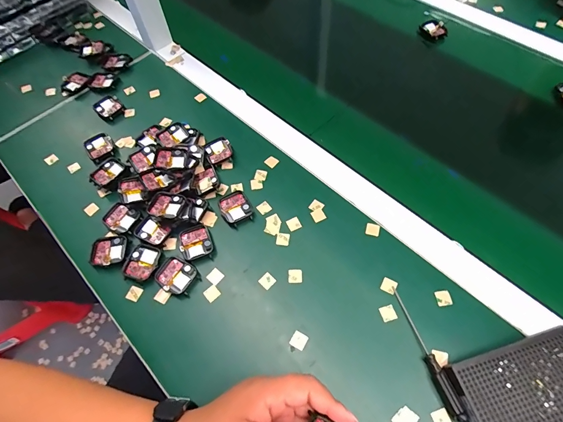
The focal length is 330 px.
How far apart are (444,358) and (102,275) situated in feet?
1.285

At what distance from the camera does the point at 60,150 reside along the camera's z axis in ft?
1.618

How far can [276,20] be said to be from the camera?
152.8 centimetres

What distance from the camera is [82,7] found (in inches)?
25.87

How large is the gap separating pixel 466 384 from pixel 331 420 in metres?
0.141

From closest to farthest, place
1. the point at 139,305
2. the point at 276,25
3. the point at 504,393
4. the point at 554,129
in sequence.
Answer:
the point at 504,393
the point at 139,305
the point at 554,129
the point at 276,25

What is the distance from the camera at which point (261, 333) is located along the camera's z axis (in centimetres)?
36.3

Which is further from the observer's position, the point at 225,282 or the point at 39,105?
the point at 39,105

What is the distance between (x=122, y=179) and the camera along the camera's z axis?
17.56 inches

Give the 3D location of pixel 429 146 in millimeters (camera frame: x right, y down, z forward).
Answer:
(326, -142, 739)

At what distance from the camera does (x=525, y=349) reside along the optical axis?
12.85 inches

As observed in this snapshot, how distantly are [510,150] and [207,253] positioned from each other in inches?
34.75

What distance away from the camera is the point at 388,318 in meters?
0.360

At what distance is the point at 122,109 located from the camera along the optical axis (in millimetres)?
529

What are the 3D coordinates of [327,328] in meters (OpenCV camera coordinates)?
(0.049, 0.127, 0.360)

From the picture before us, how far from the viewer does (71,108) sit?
1.788 ft

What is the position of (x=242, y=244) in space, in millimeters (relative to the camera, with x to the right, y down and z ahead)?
(-48, 42, 413)

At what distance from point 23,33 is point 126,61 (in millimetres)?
206

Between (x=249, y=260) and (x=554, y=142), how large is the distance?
0.869 m

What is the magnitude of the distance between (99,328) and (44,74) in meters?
0.816

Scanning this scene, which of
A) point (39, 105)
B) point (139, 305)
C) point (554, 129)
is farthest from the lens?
point (554, 129)

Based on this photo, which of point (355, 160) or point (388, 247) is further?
point (355, 160)
